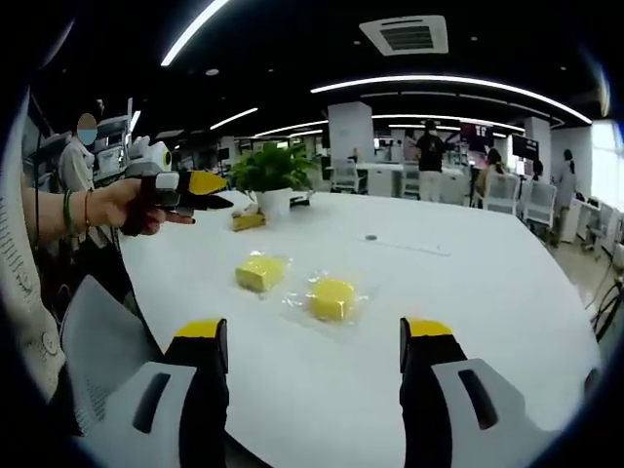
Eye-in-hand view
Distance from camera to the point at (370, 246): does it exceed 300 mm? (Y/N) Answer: Y.
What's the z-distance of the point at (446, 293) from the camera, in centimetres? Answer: 33.7
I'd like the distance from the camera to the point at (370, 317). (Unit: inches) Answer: 12.6
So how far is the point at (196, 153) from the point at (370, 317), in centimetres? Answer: 624.1
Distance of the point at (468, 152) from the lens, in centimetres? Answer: 243.4
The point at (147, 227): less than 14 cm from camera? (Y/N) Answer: N.
